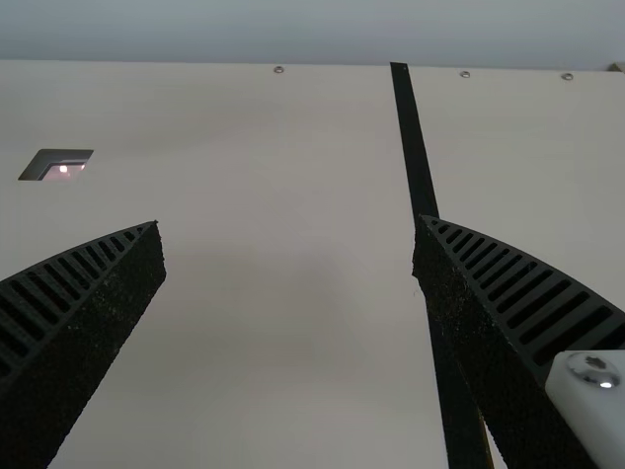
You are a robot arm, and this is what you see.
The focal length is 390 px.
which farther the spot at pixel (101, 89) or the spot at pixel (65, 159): spot at pixel (101, 89)
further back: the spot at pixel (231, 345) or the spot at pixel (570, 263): spot at pixel (570, 263)
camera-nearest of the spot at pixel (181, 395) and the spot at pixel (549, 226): spot at pixel (181, 395)
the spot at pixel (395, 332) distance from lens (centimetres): 30.1
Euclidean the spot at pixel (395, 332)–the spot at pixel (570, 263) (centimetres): 17.7
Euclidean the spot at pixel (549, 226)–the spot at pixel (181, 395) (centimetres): 35.5
